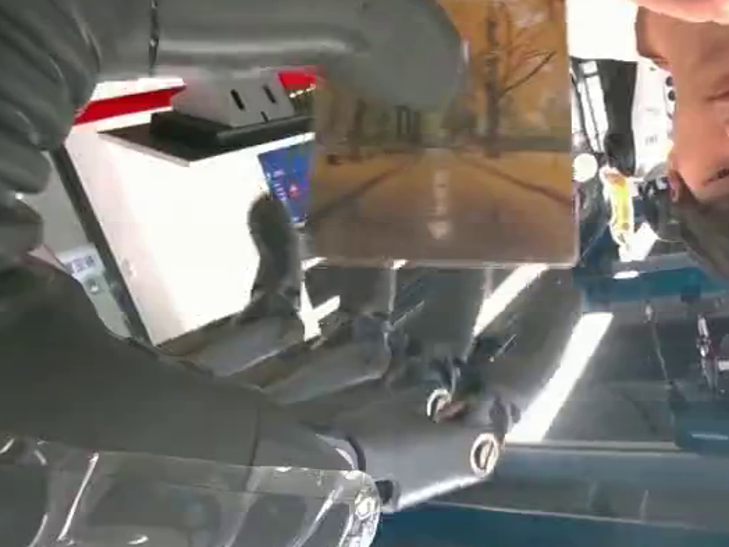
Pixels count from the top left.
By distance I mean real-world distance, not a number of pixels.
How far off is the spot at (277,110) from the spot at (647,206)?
116 cm
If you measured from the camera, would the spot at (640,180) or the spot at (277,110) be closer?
the spot at (277,110)
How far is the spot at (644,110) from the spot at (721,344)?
78 cm
